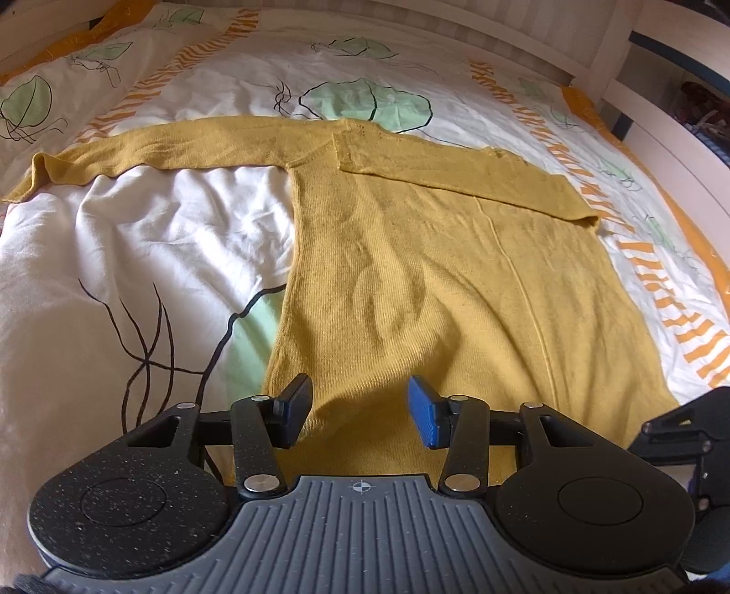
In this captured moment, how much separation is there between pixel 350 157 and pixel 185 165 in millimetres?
180

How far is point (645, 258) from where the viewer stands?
0.39m

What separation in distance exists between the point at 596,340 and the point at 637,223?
439mm

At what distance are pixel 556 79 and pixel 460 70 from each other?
55.7 centimetres

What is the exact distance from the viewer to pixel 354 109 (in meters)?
0.49

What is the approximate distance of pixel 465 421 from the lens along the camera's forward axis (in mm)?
88

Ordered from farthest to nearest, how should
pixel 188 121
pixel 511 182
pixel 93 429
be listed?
pixel 511 182
pixel 188 121
pixel 93 429

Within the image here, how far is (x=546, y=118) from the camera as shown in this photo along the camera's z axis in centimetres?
73.4

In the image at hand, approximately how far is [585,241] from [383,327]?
0.32 meters

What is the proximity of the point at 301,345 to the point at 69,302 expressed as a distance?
0.14 m

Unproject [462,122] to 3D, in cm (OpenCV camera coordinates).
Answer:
(17.9, -32.6, 52.9)

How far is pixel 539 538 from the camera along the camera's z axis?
1.65 inches

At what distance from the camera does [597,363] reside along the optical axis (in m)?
0.23

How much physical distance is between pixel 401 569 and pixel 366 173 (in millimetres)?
359

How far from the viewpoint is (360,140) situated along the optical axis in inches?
15.34

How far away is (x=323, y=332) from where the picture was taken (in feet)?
0.69

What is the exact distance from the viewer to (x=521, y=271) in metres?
0.28

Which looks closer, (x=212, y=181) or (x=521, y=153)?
(x=212, y=181)

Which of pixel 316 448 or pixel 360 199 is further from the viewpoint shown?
pixel 360 199

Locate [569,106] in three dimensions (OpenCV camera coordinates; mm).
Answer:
(785, -752, 949)

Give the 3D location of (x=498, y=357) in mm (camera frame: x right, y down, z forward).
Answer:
(95, 37, 223)

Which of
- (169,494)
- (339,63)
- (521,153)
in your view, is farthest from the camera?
(339,63)
